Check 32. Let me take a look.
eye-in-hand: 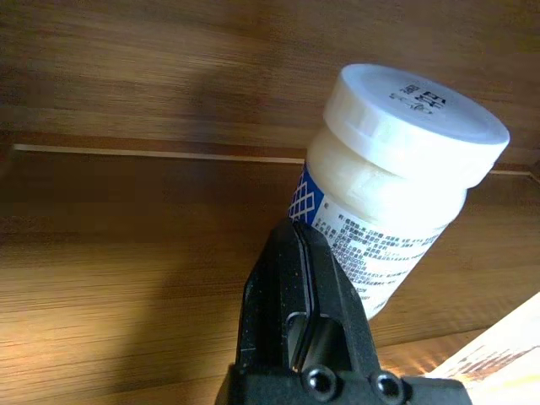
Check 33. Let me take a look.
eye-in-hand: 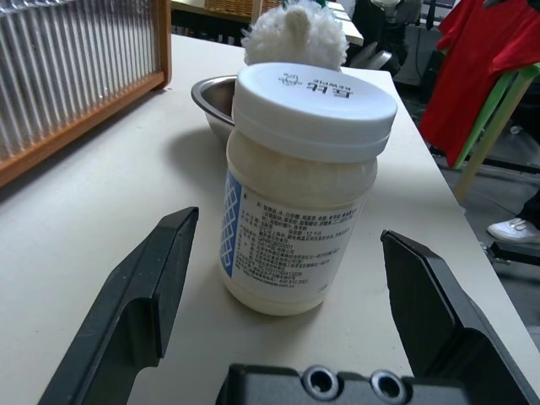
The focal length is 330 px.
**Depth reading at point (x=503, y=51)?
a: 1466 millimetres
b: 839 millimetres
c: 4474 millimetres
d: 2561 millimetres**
b

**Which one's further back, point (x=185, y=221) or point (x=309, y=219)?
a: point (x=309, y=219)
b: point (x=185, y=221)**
a

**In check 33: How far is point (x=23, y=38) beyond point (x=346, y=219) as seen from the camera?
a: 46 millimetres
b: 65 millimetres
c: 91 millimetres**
b

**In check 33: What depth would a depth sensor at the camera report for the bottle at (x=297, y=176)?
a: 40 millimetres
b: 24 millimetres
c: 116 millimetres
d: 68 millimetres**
c

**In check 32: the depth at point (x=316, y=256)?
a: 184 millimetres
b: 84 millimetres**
b

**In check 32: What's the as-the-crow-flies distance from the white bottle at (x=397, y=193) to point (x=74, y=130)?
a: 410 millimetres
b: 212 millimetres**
b

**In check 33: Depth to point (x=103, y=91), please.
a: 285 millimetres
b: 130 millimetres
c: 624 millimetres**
a

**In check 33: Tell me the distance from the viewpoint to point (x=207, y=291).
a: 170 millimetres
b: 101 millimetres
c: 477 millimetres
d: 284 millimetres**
a

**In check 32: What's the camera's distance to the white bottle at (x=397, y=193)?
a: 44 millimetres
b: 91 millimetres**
b

